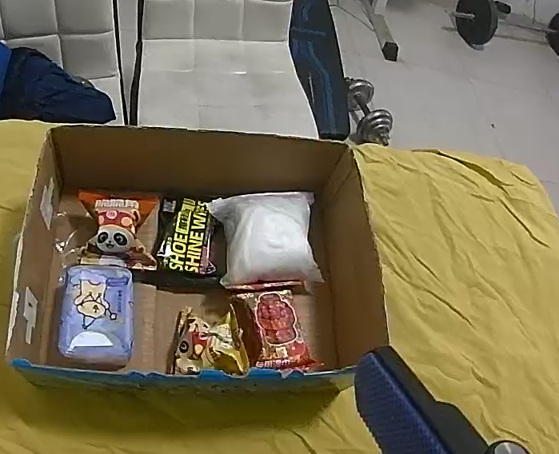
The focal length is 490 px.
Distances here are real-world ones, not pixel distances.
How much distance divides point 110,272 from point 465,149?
1.736 metres

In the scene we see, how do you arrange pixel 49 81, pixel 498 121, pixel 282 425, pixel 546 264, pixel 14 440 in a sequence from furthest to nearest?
1. pixel 498 121
2. pixel 49 81
3. pixel 546 264
4. pixel 282 425
5. pixel 14 440

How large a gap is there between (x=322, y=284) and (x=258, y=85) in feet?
2.361

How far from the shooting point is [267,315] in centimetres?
50.0

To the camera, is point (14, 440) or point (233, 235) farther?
point (233, 235)

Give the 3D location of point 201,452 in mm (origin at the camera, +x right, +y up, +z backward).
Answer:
(-65, -221, -443)

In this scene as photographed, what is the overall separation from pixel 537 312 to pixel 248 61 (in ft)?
2.959

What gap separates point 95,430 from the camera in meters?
0.422

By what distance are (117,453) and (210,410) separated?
102 mm

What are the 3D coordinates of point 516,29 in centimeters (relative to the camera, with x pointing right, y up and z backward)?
(150.1, 112.0, -256.8)

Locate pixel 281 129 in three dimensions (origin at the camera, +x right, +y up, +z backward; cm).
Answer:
(0.9, 21.5, -109.0)

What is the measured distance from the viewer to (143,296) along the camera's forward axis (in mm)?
506

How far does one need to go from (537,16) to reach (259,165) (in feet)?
9.280

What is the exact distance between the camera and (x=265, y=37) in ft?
4.078

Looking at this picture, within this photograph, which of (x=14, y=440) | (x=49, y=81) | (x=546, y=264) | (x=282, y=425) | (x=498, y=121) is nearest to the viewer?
(x=14, y=440)

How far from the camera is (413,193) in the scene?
2.229 ft

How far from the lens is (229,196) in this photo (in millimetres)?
592

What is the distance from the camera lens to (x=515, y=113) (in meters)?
2.132

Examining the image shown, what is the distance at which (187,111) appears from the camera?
3.493ft

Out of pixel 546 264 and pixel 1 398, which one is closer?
pixel 1 398

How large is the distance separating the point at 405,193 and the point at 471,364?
0.246m

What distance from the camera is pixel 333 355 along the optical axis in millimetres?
531

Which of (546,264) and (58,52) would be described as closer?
(546,264)
